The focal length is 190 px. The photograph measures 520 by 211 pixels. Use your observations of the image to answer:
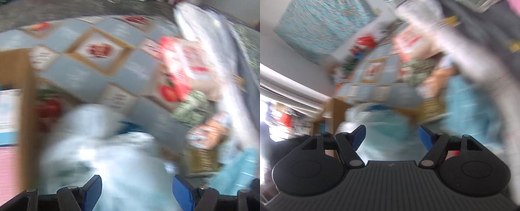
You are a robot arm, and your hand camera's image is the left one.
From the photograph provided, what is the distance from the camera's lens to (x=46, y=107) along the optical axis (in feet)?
1.124

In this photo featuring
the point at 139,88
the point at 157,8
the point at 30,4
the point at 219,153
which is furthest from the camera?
the point at 157,8

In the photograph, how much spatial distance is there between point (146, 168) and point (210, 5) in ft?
7.669

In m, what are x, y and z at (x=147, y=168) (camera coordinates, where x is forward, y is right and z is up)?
(0.223, 0.022, -0.077)

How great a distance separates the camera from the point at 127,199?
0.673 feet

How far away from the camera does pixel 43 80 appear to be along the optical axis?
1.214 ft

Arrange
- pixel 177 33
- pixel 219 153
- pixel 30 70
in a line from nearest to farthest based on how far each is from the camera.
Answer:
pixel 30 70, pixel 219 153, pixel 177 33

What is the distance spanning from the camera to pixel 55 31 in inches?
17.55

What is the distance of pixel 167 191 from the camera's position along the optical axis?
0.226 meters

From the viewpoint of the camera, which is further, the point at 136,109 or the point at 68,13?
the point at 68,13

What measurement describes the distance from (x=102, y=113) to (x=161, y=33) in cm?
39.6

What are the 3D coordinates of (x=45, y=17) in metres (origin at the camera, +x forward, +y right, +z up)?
(1.134, -0.590, 0.641)

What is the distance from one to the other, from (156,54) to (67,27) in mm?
254

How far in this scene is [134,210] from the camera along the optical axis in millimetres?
205

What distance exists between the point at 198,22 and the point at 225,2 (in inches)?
77.82

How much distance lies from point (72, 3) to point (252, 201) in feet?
5.180

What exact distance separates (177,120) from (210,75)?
0.506 ft

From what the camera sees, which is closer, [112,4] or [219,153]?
[219,153]

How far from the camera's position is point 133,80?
0.430m

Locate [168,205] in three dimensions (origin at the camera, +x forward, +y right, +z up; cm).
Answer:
(22.0, 5.1, -13.1)

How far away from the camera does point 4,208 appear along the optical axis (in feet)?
0.210

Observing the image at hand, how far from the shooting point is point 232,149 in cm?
35.2

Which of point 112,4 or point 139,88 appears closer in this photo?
point 139,88
